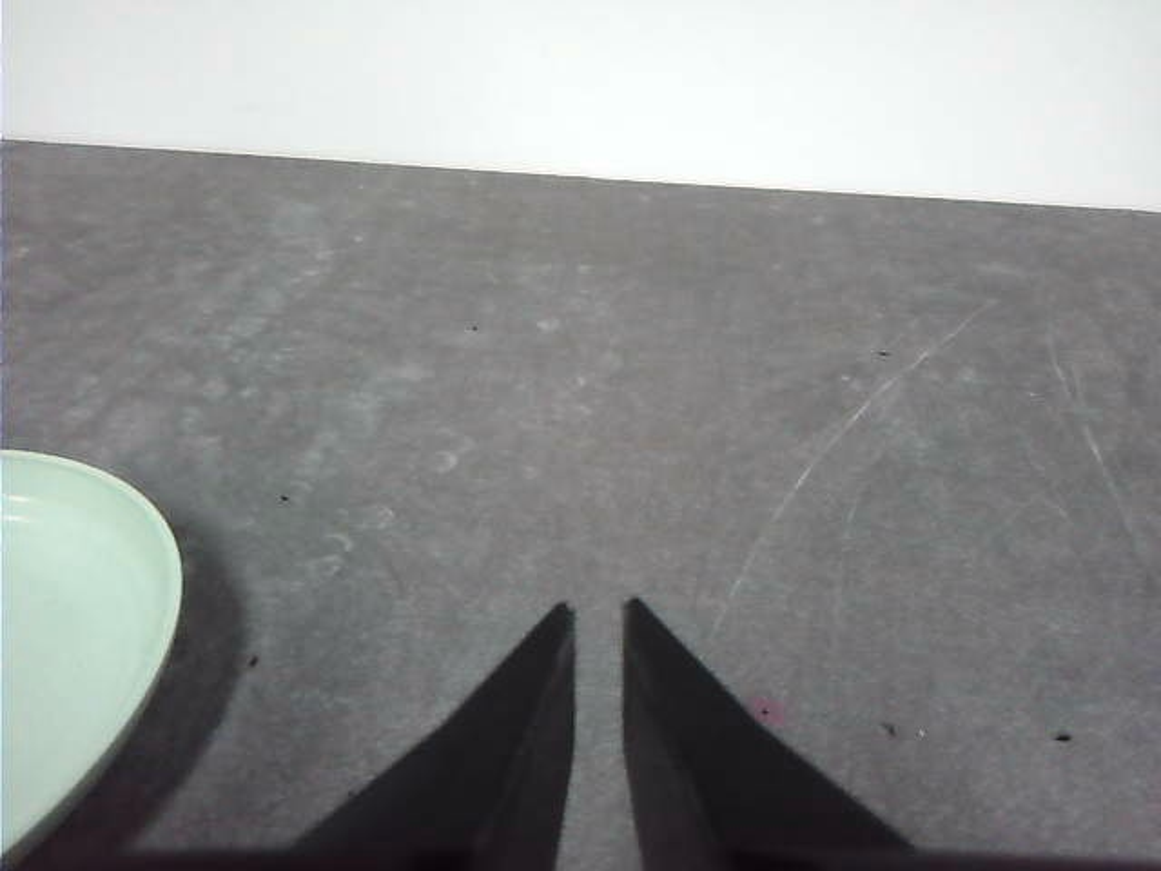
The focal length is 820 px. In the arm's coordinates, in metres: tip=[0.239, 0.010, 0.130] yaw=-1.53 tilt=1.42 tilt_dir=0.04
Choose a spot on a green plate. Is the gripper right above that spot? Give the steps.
Green plate: pixel (91, 567)
Where the gripper would land: below the picture
Offset right in the picture ≈ -0.172 m
Offset up in the picture ≈ 0.128 m
Picture right, in the arm's axes = (cos(yaw), sin(yaw)) = (cos(-1.53), sin(-1.53)) = (0.041, -0.999)
Picture up, in the arm's axes = (-sin(yaw), cos(yaw)) = (0.999, 0.041)
Move = offset right * picture right + offset up * picture up = -0.172 * (0.041, -0.999) + 0.128 * (0.999, 0.041) = (0.121, 0.177) m
Goal = tip + move = (0.239, 0.010) + (0.121, 0.177) = (0.360, 0.187) m
Distance to move = sqrt(0.121^2 + 0.177^2) = 0.214 m
Lined up (within 0.02 m)? 0.214 >= 0.02, so no
